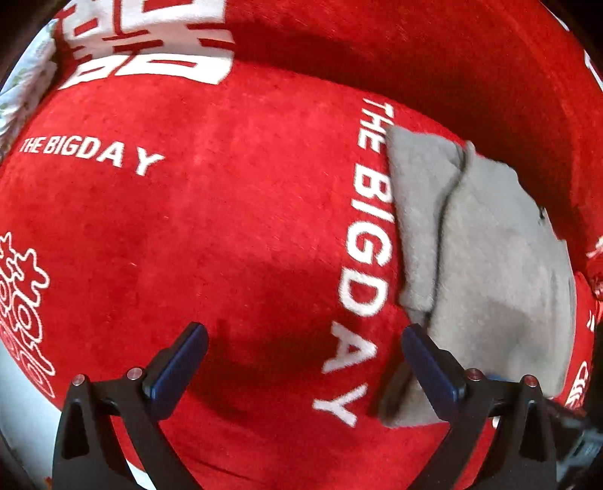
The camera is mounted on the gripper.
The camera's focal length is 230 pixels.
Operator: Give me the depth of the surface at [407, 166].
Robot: 165 mm
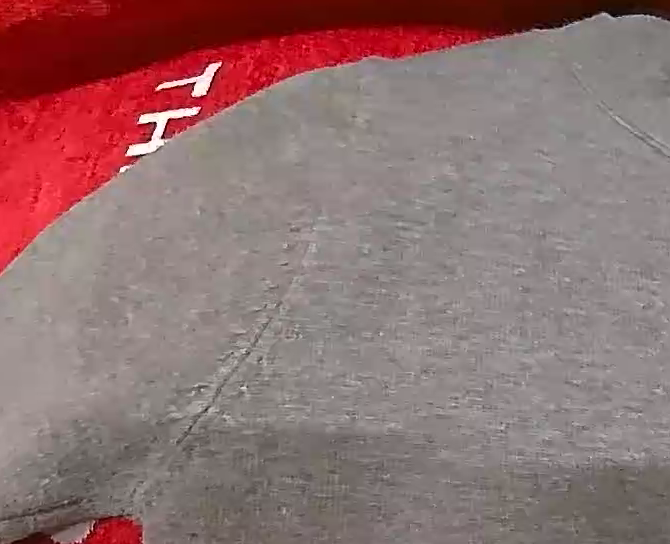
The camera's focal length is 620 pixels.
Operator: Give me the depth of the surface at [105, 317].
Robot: 200 mm
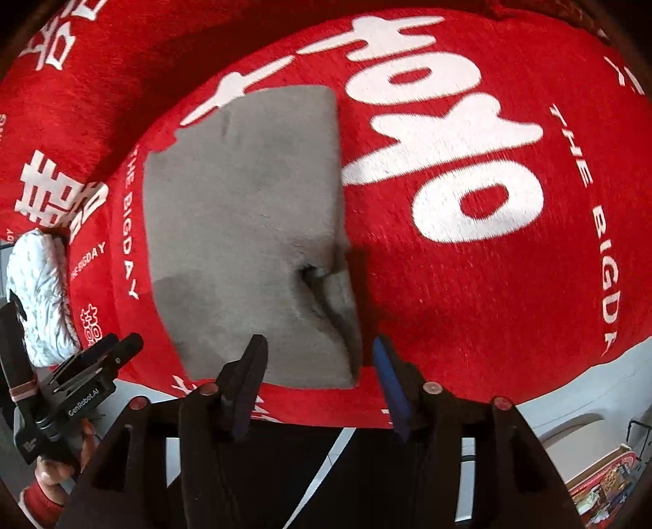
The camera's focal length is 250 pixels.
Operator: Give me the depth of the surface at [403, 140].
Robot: 178 mm
